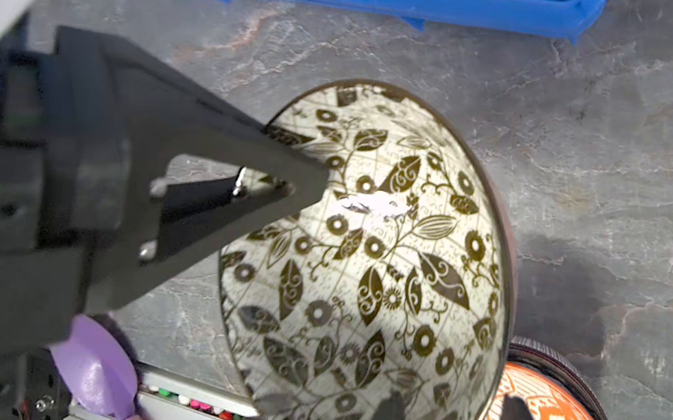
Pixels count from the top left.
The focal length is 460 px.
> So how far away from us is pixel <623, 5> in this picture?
9.4 inches
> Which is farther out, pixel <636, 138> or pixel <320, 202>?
pixel <636, 138>
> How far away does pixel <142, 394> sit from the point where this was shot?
18.3 inches
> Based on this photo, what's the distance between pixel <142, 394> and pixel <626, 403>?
15.4 inches
